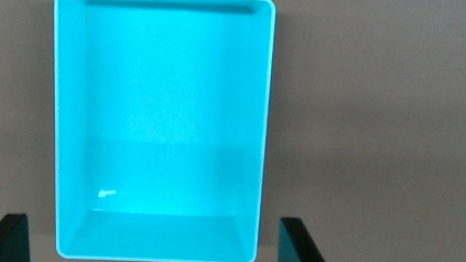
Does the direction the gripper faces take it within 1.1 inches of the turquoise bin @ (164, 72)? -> Yep.
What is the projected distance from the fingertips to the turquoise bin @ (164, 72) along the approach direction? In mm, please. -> That'd be 414 millimeters.
